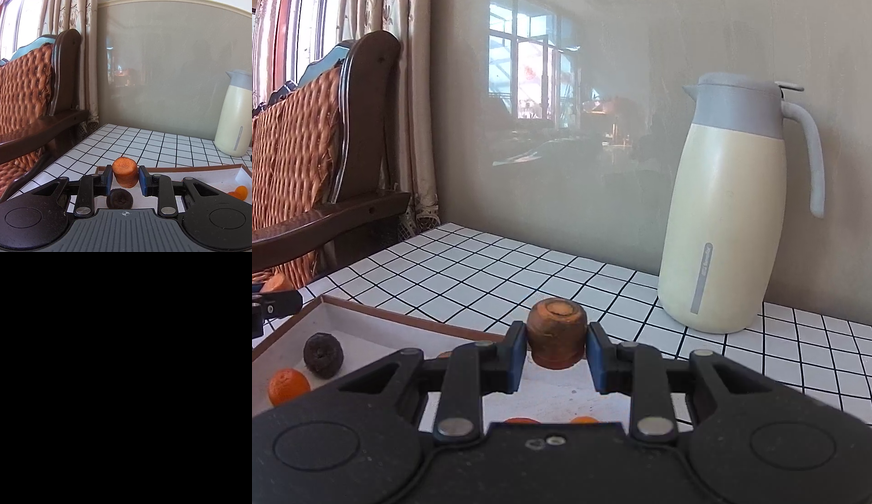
Input: What depth does the camera see the brown-skinned carrot stub @ <557, 331> at in m? A rough figure will do.
Output: Estimated at 0.13 meters.
Input: The dark round fruit @ <323, 355> is how far from point <384, 226> in m? A rough figure will do.
Output: It's about 0.42 meters.
Input: Which one is more in the foreground, the mandarin @ <288, 386> or the dark round fruit @ <323, 355>?
Output: Pretty sure it's the mandarin.
